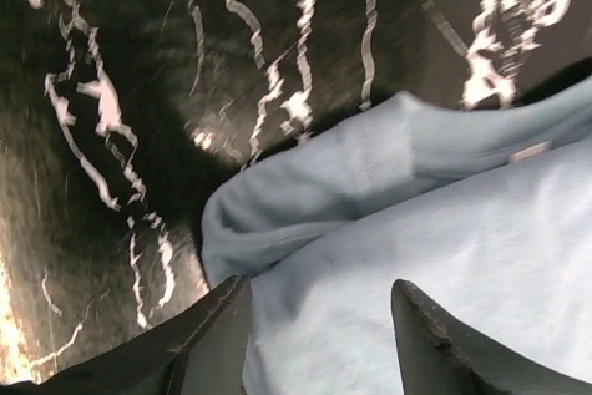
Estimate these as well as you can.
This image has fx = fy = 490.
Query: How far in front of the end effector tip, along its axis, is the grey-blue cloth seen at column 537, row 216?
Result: 5.8 centimeters
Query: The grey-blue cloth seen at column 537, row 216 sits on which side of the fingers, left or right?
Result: Right
